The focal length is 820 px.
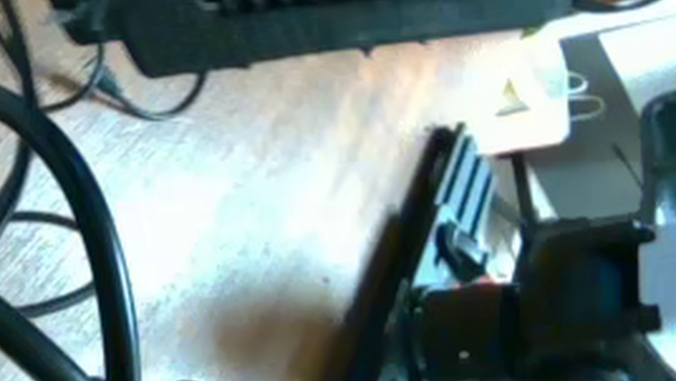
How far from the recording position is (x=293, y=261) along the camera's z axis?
0.493 m

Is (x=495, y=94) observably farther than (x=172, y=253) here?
Yes

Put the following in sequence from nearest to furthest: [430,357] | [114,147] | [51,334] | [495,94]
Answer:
1. [51,334]
2. [114,147]
3. [430,357]
4. [495,94]

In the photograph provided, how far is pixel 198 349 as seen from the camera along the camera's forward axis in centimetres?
41.4

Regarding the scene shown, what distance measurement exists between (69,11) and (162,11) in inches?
1.59

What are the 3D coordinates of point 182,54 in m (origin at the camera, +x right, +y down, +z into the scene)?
(-0.027, -0.024, 0.142)

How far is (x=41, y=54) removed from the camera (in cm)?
36.0

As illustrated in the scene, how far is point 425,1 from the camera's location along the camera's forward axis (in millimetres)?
152

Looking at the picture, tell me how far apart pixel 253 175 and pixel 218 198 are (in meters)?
0.036

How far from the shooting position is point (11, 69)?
344 millimetres

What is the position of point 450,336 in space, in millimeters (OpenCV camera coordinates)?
(61, 84, 507)

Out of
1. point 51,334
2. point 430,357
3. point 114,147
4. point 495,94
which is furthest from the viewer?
point 495,94

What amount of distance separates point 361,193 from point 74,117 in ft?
0.797

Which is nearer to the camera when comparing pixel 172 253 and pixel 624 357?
pixel 172 253

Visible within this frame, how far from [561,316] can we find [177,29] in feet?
1.174

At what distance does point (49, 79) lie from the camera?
36.1 cm

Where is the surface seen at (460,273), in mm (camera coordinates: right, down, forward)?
(78, 55, 588)

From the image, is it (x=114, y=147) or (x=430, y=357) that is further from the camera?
(x=430, y=357)

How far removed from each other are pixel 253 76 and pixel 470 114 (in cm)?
28.9

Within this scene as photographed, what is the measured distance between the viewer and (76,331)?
0.352 meters

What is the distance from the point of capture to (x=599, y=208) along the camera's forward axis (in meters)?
2.607

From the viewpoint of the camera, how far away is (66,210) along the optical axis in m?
0.358

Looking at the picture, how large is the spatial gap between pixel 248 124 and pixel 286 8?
1.103 ft
